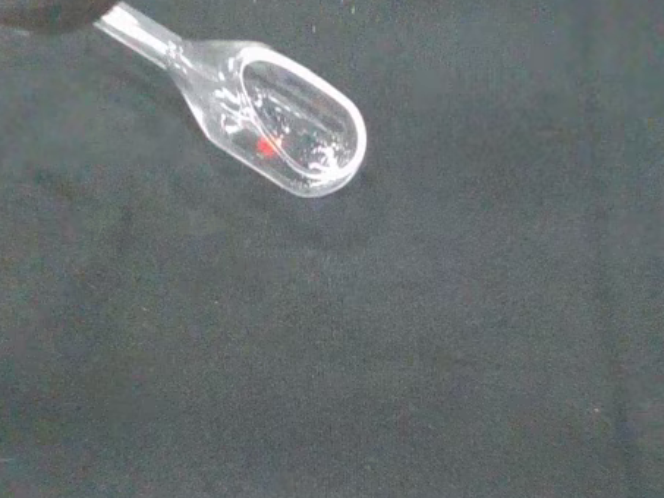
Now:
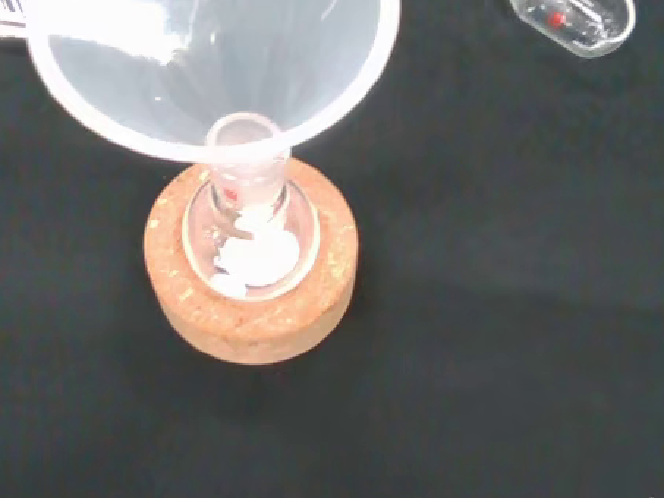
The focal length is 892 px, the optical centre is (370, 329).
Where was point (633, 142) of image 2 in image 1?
[372, 315]
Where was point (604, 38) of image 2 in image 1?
[332, 169]
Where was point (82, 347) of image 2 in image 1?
out of view
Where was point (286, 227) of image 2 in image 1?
out of view
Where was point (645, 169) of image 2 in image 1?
[388, 354]
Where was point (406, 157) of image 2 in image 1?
[25, 360]
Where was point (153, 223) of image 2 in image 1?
out of view
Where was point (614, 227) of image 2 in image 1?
[340, 448]
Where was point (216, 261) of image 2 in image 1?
out of view
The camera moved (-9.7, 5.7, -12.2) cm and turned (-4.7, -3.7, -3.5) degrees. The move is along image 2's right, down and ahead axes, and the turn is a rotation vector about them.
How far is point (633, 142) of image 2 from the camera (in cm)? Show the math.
Match in image 1: (372, 315)
Lens distortion: small
Corrected for the turn = (372, 315) rotated by (4.7, 3.7, 3.5) degrees = (433, 243)
Disparity in x = 433 − 633 = -200 px
Pixels from centre = 433 − 370 = 63 px
Depth = (focal length × move right − pixels from centre × move ahead) ÷ disparity = (892 × (-9.7) − 63 × (-12.2)) ÷ (-200) = (-8652.4 − (-768.6)) ÷ (-200) = -7883.8 ÷ (-200) = 39.4 cm
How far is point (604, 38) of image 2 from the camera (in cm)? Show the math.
Match in image 1: (332, 169)
Lens distortion: small
Corrected for the turn = (332, 169) rotated by (4.7, 3.7, 3.5) degrees = (402, 92)
Disparity in x = 402 − 604 = -202 px
Pixels from centre = 402 − 370 = 32 px
Depth = (focal length × move right − pixels from centre × move ahead) ÷ disparity = (892 × (-9.7) − 32 × (-12.2)) ÷ (-202) = (-8652.4 − (-390.4)) ÷ (-202) = -8262 ÷ (-202) = 40.9 cm
